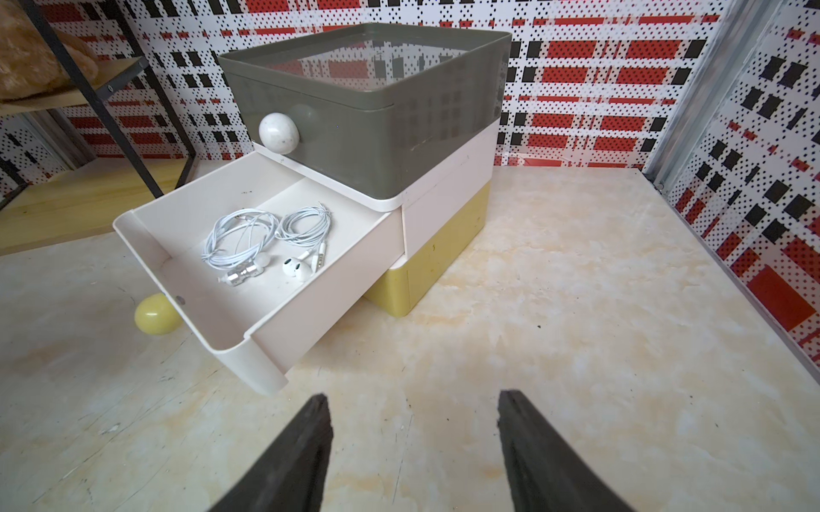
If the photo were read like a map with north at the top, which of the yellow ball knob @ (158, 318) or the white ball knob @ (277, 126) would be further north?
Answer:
The white ball knob.
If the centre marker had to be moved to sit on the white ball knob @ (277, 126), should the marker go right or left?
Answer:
Left.
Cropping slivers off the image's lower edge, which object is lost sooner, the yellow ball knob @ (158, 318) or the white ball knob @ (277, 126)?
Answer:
The yellow ball knob.
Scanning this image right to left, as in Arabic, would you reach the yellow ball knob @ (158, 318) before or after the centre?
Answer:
After.
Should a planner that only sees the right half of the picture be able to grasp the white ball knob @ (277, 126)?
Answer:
No.
